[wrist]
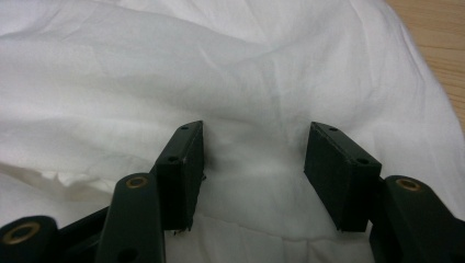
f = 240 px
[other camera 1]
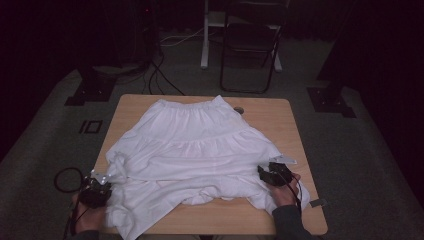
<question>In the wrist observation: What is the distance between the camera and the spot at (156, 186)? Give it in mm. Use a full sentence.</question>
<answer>The spot at (156, 186) has a depth from the camera of 66 mm.</answer>
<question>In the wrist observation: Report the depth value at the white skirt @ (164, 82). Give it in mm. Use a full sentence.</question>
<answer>The white skirt @ (164, 82) is at a depth of 128 mm.</answer>
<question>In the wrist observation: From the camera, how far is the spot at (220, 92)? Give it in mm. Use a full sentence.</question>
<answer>From where the picture was taken, the spot at (220, 92) is about 122 mm away.</answer>
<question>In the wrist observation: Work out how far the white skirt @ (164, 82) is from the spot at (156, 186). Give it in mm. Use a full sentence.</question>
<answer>The white skirt @ (164, 82) and the spot at (156, 186) sit about 76 mm from each other.</answer>
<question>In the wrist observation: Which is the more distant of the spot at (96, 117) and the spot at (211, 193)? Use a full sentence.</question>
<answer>Of the spot at (96, 117) and the spot at (211, 193), the one with the larger depth is the spot at (96, 117).</answer>
